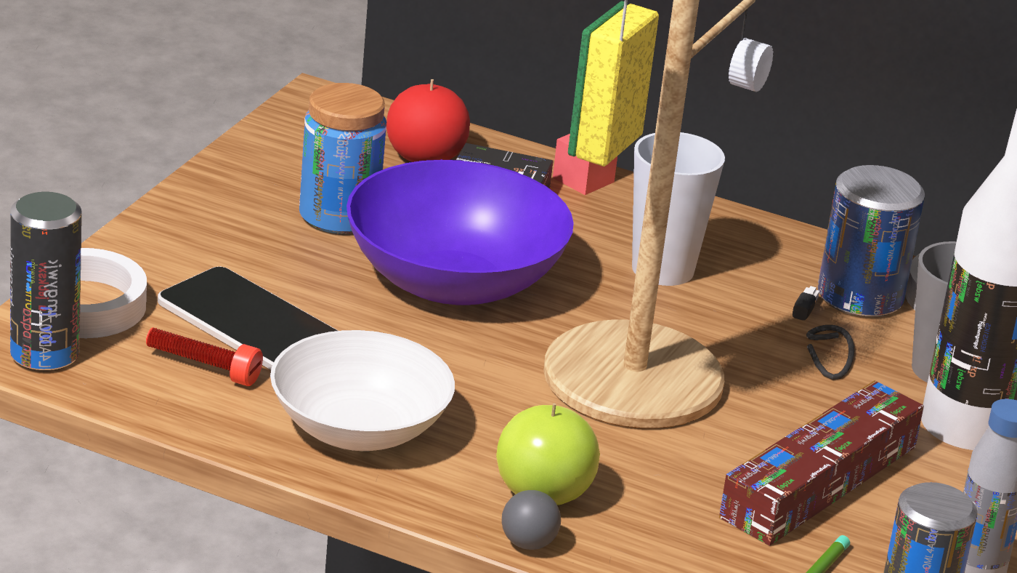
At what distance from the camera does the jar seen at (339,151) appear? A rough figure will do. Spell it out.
two hundred twenty-eight centimetres

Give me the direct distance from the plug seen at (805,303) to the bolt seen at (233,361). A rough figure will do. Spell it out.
forty-nine centimetres

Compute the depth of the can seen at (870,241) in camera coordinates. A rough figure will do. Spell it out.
two hundred twenty-four centimetres

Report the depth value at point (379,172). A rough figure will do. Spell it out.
two hundred twenty-nine centimetres

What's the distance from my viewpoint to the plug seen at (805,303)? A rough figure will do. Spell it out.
two hundred twenty-seven centimetres

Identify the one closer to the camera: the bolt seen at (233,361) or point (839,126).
the bolt seen at (233,361)

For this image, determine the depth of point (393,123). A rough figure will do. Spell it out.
two hundred forty-one centimetres

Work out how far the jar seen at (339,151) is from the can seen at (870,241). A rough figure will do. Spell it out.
forty-five centimetres

